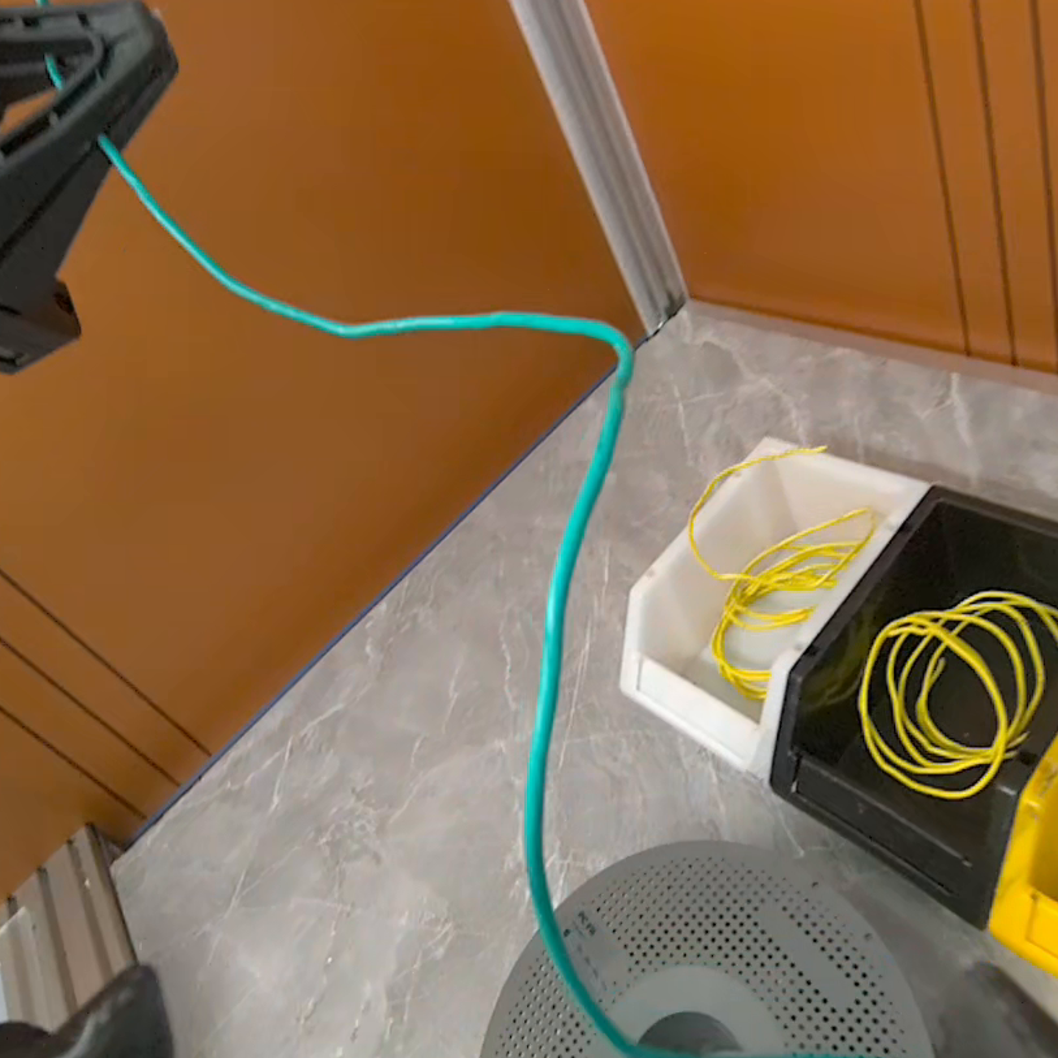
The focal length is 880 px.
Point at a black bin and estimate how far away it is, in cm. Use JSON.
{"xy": [970, 547], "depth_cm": 49.6}
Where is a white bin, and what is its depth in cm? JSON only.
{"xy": [787, 492], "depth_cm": 59.5}
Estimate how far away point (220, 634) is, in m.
0.776
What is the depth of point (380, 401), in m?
0.801
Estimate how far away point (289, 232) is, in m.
0.714
